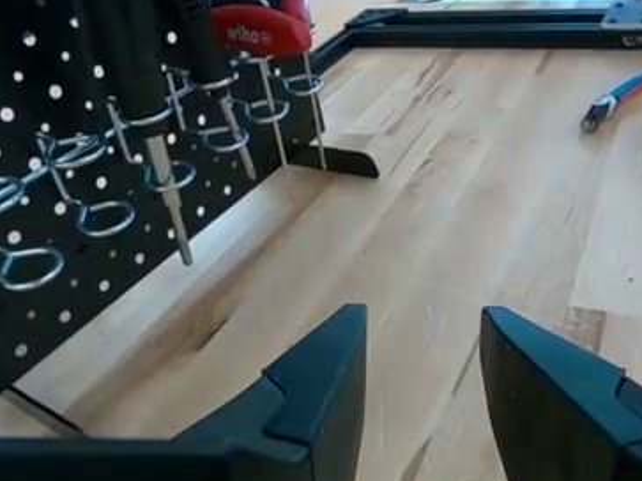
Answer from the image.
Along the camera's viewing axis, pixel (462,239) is 35.2 cm out.
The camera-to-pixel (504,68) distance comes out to 55.5 cm.
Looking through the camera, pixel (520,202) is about 37.1 cm away.
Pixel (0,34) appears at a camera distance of 24.8 cm.
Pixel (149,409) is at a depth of 29.5 cm.
